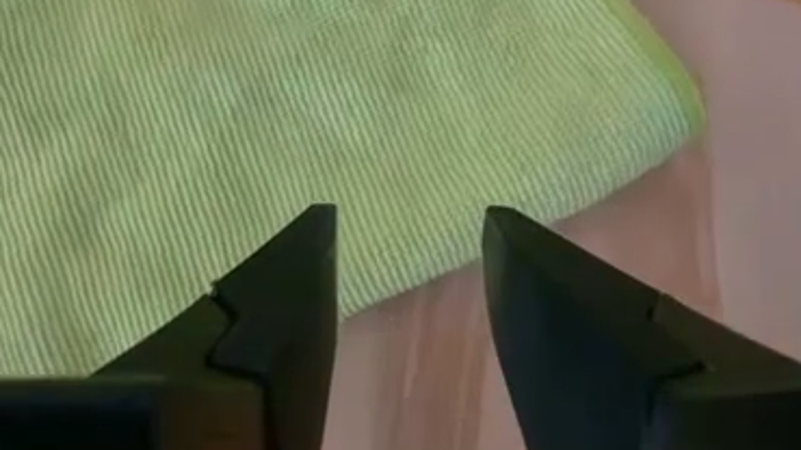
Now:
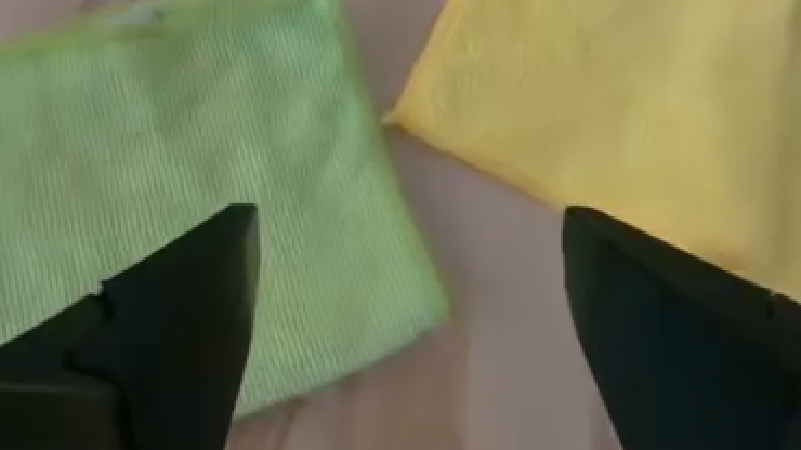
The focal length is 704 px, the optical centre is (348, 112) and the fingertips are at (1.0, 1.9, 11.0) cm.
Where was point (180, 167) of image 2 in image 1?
out of view
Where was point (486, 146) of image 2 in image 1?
out of view
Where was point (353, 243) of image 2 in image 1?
[557, 50]
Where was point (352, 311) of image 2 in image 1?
[579, 130]
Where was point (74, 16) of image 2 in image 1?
out of view
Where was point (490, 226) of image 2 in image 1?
[722, 21]
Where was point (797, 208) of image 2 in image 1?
out of view
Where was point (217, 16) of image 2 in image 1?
out of view
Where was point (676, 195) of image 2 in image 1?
out of view
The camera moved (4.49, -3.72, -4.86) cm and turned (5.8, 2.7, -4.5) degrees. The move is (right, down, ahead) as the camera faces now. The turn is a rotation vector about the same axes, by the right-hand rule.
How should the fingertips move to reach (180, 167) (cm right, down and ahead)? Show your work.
In image 1: out of view, so can't triangulate
Depth by eye: about 23.8 cm
Right of the camera = (x - centre x) * depth / focal length = (180 - 348) * 23.8 / 704 = -5.7 cm
Down from the camera = (y - centre y) * depth / focal length = (167 - 112) * 23.8 / 704 = 1.9 cm
From the fingertips = (right, down, depth) - fingertips = (-5.7, 1.9, 23.8) - (1.0, 1.9, 11.0) = (-6.7, 0.0, 12.8) cm
Between the fingers? no
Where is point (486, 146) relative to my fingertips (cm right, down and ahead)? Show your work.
In image 1: out of view, so can't triangulate
Depth by eye: about 25.1 cm
Right of the camera = (x - centre x) * depth / focal length = (486 - 348) * 25.1 / 704 = 4.9 cm
Down from the camera = (y - centre y) * depth / focal length = (146 - 112) * 25.1 / 704 = 1.2 cm
From the fingertips = (right, down, depth) - fingertips = (4.9, 1.2, 25.1) - (1.0, 1.9, 11.0) = (3.9, -0.7, 14.1) cm
Between the fingers? no
